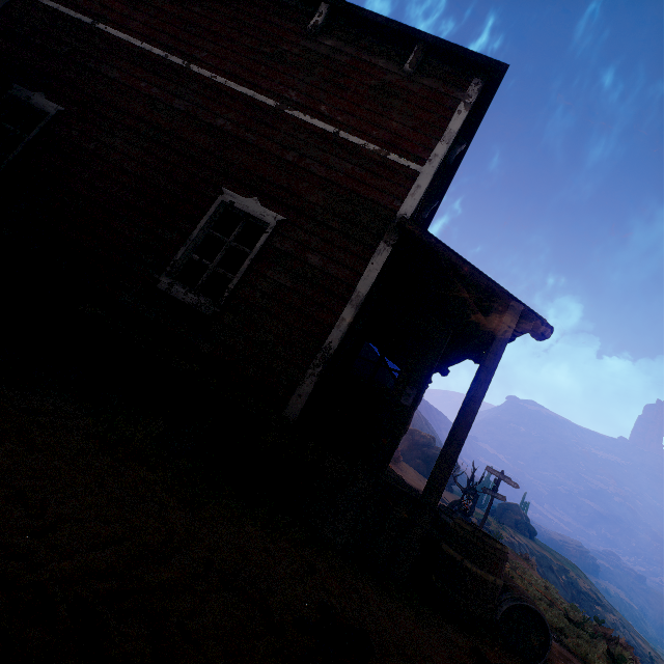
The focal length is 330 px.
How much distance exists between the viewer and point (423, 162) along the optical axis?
493cm

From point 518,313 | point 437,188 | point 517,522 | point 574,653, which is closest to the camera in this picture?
point 518,313

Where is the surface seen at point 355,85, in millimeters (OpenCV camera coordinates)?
(372, -3928, 5293)

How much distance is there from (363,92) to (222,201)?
286 centimetres

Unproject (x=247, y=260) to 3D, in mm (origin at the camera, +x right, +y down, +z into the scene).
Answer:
(-1145, -962, 4496)

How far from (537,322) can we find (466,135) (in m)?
4.15

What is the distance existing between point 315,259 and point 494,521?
41182 mm

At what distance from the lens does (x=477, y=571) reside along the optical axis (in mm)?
3527

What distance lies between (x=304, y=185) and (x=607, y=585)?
105051 millimetres

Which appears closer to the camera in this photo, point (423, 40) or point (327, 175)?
point (327, 175)

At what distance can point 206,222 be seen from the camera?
4.68m

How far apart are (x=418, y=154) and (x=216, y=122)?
313 centimetres

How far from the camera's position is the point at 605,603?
35.6 meters

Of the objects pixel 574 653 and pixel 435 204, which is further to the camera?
pixel 435 204

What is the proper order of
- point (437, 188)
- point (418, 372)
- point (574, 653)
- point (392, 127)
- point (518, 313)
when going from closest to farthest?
point (518, 313) → point (418, 372) → point (392, 127) → point (574, 653) → point (437, 188)

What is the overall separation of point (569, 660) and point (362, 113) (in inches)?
329

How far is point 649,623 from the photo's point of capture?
71125 millimetres

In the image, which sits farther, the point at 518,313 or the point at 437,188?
the point at 437,188

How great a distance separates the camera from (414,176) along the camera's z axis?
191 inches

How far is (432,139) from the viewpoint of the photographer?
5027 millimetres

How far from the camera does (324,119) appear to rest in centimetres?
512

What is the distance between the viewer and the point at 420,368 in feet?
15.3

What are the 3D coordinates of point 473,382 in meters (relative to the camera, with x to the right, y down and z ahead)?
(1.72, 0.61, 4.03)
